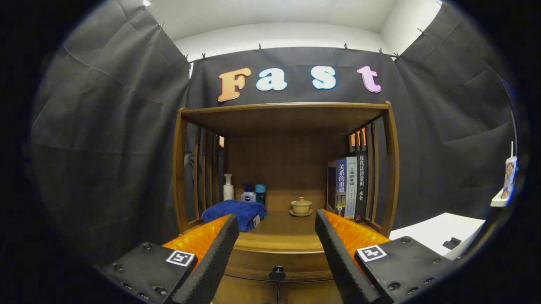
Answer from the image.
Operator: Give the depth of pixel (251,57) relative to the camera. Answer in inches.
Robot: About 54.9 inches.
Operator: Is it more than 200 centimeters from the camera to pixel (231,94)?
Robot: No.
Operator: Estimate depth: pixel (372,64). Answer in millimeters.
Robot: About 1220 millimeters.
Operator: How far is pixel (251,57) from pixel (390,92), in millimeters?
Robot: About 1365 millimeters.
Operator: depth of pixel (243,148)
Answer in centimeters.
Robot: About 76.4 centimeters.
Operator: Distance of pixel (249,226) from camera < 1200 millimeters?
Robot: Yes.
